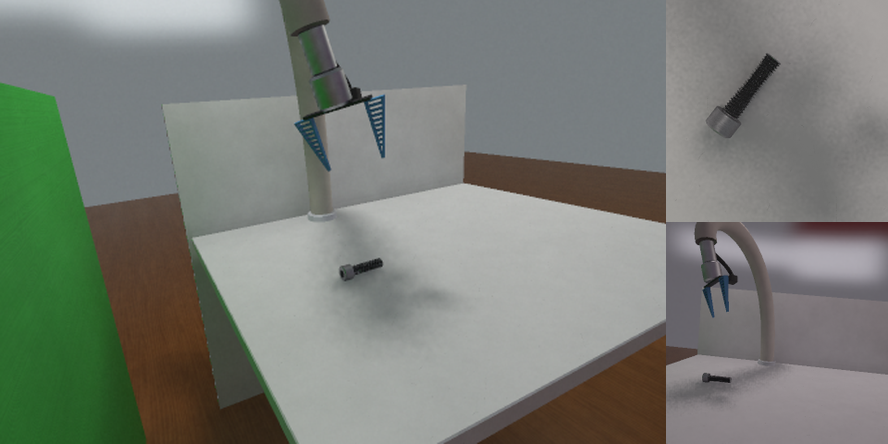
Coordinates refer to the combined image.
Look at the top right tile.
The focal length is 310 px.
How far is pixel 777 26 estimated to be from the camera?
33.0 cm

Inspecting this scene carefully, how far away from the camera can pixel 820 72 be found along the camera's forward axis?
0.345 meters

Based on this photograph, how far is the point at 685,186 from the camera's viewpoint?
0.343 meters

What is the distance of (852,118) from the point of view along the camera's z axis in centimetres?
35.9

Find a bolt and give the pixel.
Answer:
(733, 108)

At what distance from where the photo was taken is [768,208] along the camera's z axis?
361mm

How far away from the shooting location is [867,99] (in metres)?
0.358

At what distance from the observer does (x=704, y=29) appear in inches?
12.62

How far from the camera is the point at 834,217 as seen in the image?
37.4 centimetres
